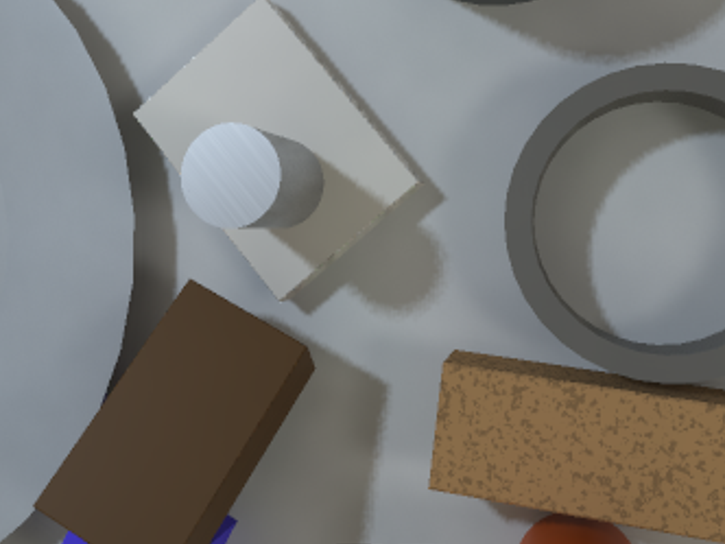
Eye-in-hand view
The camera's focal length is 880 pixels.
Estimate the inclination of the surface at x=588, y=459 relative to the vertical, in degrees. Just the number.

90

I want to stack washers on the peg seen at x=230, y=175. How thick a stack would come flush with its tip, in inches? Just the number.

1.8

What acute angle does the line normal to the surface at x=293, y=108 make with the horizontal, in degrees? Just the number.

90

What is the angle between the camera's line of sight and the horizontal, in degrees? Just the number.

77

